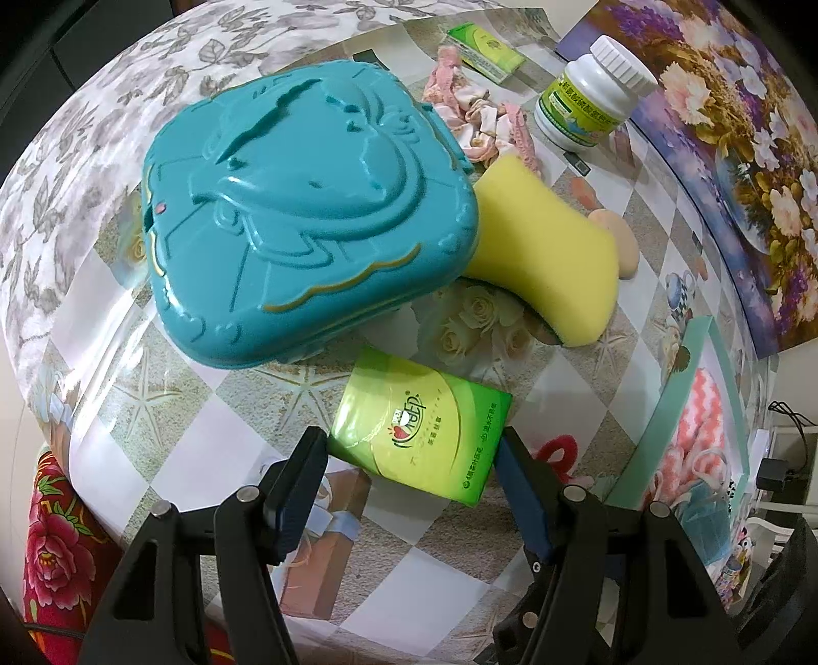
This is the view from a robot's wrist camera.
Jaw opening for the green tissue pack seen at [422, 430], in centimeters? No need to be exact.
6 centimeters
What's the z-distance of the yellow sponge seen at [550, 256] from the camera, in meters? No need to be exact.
0.13 meters
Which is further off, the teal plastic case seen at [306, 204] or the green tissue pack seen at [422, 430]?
the green tissue pack
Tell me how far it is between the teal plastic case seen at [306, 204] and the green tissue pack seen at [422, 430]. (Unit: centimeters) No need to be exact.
8 centimeters
